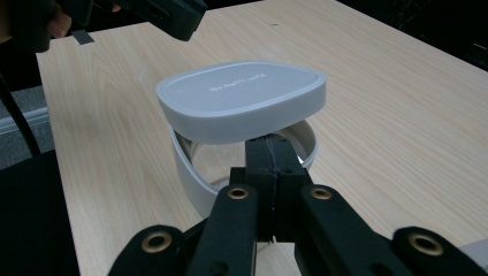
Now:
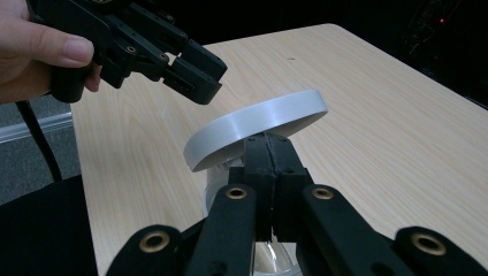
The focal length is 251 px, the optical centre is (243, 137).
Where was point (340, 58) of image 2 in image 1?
[324, 22]
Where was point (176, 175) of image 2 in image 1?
[155, 134]
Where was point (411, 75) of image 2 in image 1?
[397, 36]
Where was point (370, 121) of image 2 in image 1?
[355, 78]
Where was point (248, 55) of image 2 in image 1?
[229, 23]
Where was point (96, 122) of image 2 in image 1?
[69, 88]
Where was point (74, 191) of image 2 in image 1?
[51, 164]
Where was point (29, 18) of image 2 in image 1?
out of view
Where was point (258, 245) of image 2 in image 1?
hidden
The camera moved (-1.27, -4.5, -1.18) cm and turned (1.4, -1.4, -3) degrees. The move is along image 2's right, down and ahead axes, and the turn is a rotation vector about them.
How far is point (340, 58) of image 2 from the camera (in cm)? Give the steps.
Same point in image 1: (324, 22)
Lens distortion: small
With the camera's turn undone = (324, 22) rotated by (-1.4, 1.4, 3) degrees = (336, 33)
Parallax in y = 33 − 58 = -25 px
Pixels from centre = 33 − 137 = -104 px
Depth = (focal length × move down − pixels from centre × move ahead) / parallax = (251 × (-4.5) − (-104) × (-1.18)) / (-25) = (-1129.5 − 122.72) / (-25) = -1252.22 / (-25) = 50.1 cm
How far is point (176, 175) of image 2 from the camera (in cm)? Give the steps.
Same point in image 1: (155, 134)
Lens distortion: small
With the camera's turn undone = (155, 134) rotated by (-1.4, 1.4, 3) degrees = (162, 136)
Parallax in y = 136 − 175 = -39 px
Pixels from centre = 136 − 137 = -1 px
Depth = (focal length × move down − pixels from centre × move ahead) / parallax = (251 × (-4.5) − (-1) × (-1.18)) / (-39) = (-1129.5 − 1.18) / (-39) = -1130.68 / (-39) = 29.0 cm
